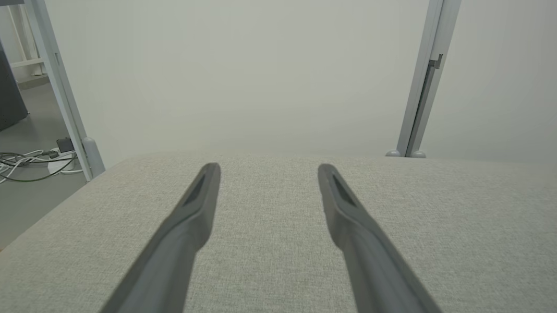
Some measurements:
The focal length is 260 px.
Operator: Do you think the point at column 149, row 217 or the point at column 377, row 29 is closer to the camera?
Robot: point at column 149, row 217
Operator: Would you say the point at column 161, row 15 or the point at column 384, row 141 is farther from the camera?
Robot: point at column 384, row 141
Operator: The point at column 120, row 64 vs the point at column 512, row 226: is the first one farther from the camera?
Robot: yep
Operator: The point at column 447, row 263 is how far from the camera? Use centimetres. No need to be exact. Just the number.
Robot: 24
